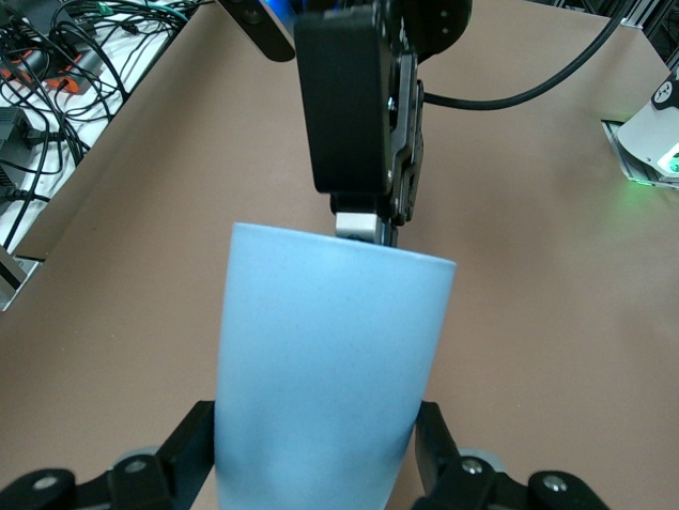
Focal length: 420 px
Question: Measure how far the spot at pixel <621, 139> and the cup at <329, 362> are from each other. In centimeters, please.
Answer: 91.2

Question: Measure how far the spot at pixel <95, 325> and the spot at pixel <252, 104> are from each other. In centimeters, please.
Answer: 48.1

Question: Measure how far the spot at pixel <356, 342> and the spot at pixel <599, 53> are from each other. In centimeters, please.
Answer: 129.9

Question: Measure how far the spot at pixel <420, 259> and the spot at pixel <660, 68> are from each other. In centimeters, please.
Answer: 132.4

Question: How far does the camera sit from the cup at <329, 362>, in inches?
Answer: 5.2

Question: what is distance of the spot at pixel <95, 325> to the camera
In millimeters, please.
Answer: 483

